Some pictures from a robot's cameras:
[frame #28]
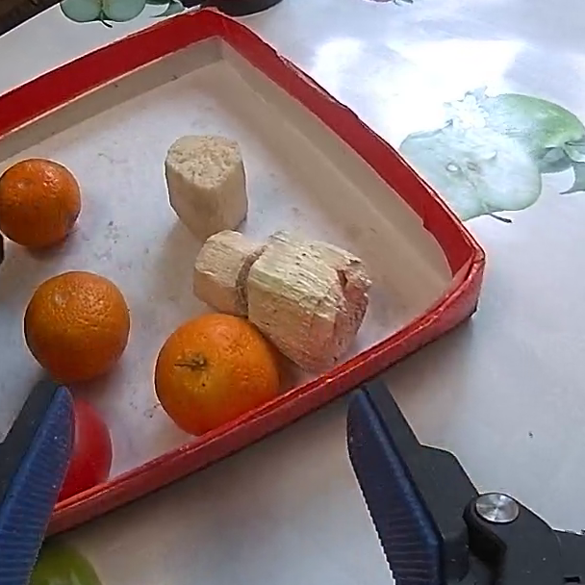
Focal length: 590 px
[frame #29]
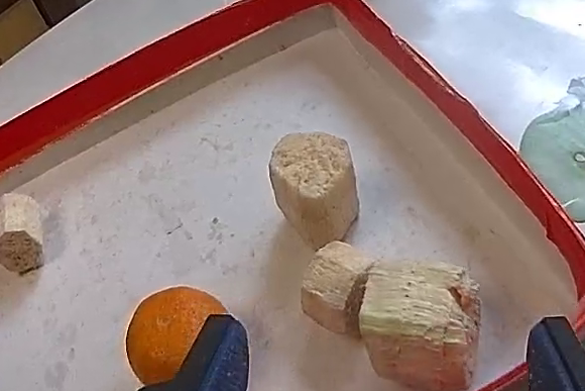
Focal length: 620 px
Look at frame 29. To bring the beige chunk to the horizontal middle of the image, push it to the left.
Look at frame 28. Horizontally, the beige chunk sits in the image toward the left.
